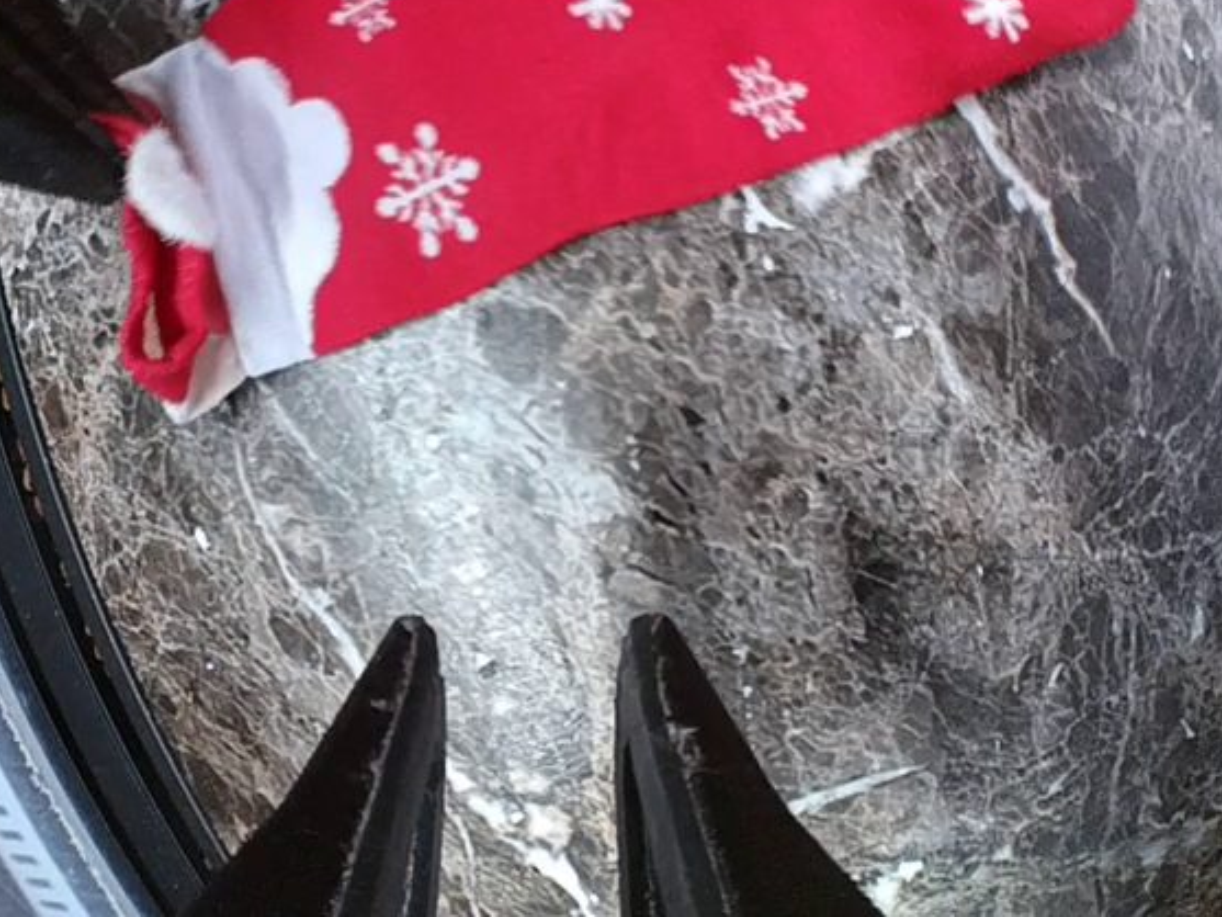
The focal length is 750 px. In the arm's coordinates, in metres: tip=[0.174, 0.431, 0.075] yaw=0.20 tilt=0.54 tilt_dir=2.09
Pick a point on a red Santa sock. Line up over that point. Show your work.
Red Santa sock: pixel (542, 55)
Going straight down, the gripper lands at: (596, 518)
Offset right in the picture ≈ -0.010 m
Offset up in the picture ≈ 0.088 m
Picture right, in the arm's axes = (cos(yaw), sin(yaw)) = (cos(0.20), sin(0.20)) = (0.980, 0.199)
Picture up, in the arm's axes = (-sin(yaw), cos(yaw)) = (-0.199, 0.980)
Move = offset right × picture right + offset up × picture up = -0.010 × (0.980, 0.199) + 0.088 × (-0.199, 0.980) = (-0.027, 0.084) m
Goal = tip + move = (0.174, 0.431) + (-0.027, 0.084) = (0.147, 0.515) m
Distance to move = √((-0.027)² + 0.084²) = 0.088 m
Lined up already (within 0.02 m)? 0.088 ≥ 0.02, so no
